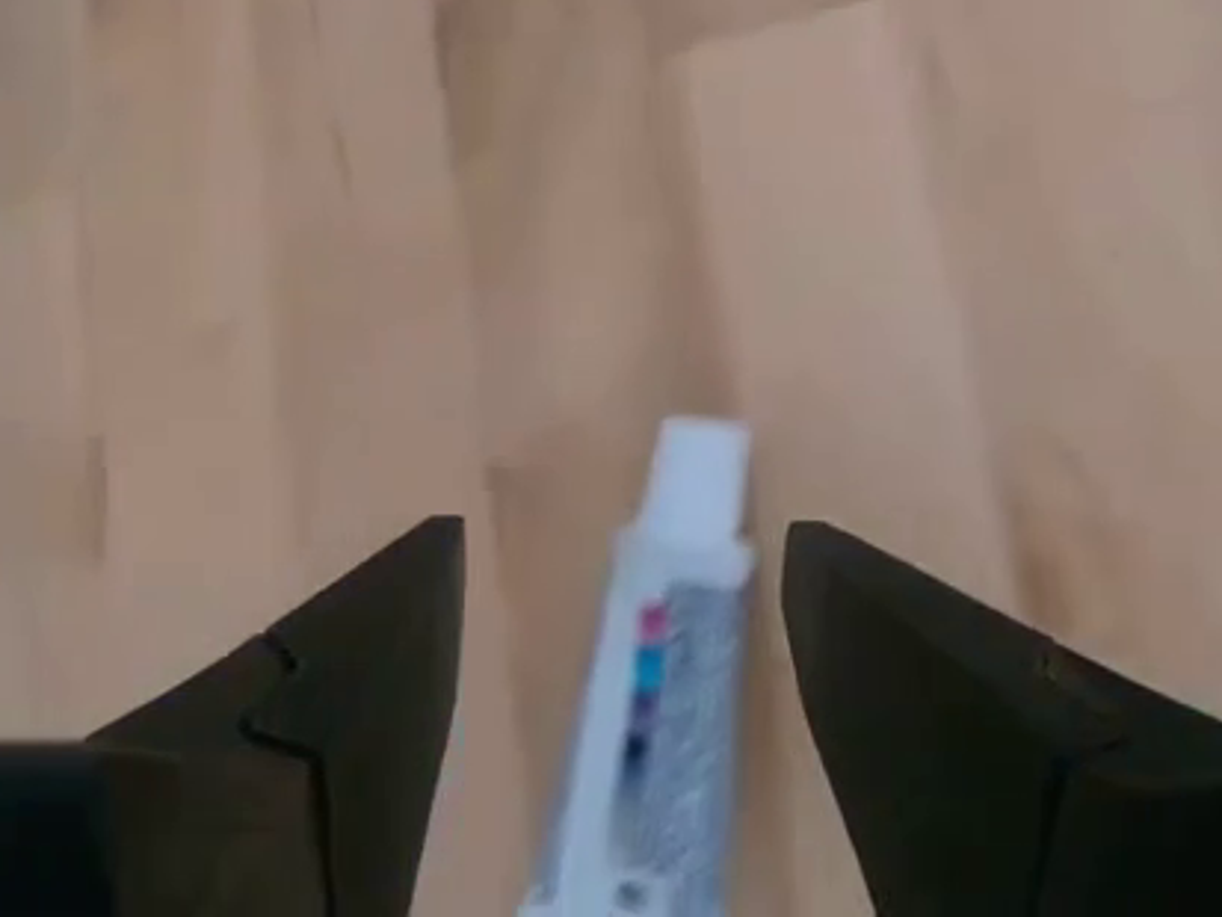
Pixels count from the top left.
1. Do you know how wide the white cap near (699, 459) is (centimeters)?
1.6 centimeters.
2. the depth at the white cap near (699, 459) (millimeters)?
164 millimeters.
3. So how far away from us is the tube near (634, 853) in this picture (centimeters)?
16.2 centimeters.
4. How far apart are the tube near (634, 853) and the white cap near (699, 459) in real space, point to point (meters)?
0.067 meters.
